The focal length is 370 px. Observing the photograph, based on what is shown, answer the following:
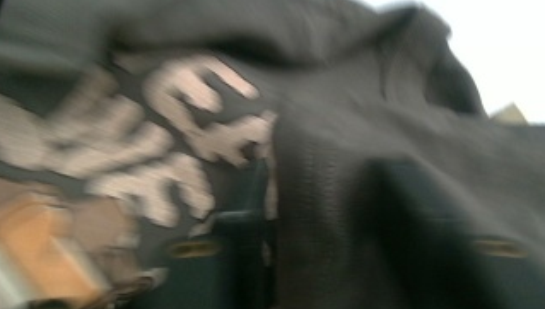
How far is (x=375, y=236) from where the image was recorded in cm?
8.7

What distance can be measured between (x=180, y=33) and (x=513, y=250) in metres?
0.117

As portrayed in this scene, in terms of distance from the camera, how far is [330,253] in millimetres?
86

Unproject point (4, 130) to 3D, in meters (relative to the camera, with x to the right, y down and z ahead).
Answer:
(-0.081, -0.007, 0.115)

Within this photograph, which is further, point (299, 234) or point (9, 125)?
point (9, 125)

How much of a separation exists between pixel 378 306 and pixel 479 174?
8.1 cm

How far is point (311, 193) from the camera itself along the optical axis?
0.295ft

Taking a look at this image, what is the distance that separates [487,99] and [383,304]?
0.149 m

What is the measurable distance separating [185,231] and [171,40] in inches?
2.68

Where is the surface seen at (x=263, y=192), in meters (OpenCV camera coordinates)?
(-0.002, 0.009, 0.087)

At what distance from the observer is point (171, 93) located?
11.8 centimetres

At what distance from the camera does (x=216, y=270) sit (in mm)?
62

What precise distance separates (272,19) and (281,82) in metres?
0.027

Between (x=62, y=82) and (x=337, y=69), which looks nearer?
(x=62, y=82)

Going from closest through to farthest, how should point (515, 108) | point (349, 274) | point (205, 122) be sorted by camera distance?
point (349, 274) < point (205, 122) < point (515, 108)

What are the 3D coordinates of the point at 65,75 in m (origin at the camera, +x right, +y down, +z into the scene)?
(-0.065, -0.025, 0.120)

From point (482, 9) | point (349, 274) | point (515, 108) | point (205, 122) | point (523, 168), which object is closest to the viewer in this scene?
point (349, 274)

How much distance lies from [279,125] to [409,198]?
0.130ft

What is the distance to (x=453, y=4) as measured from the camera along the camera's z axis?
0.232 m

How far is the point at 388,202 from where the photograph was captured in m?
0.084

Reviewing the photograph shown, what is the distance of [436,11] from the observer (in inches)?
8.81

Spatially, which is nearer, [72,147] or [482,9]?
[72,147]

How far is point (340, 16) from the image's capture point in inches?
6.48
